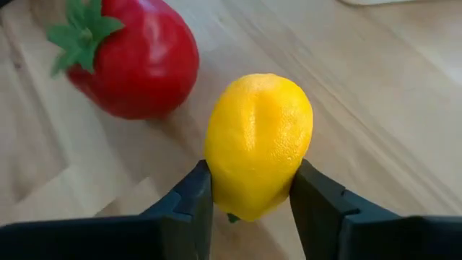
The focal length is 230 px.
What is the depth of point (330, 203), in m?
0.07
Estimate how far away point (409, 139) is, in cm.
12.5
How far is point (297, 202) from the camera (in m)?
0.09
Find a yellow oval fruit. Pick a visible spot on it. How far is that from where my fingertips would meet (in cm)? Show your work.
Where the fingertips would meet: at (258, 170), depth ≈ 10.9 cm
Yellow oval fruit: at (260, 123), depth ≈ 8.8 cm
Forward = object depth - fingertip depth = 8.8 - 10.9 = -2.1 cm
Right of the fingertips ≈ -0.1 cm
Down from the fingertips ≈ -2.1 cm
Distance = sqrt(forward^2 + right^2 + down^2) = sqrt((-2.1)^2 + (-0.1)^2 + (-2.1)^2) = 3.0 cm
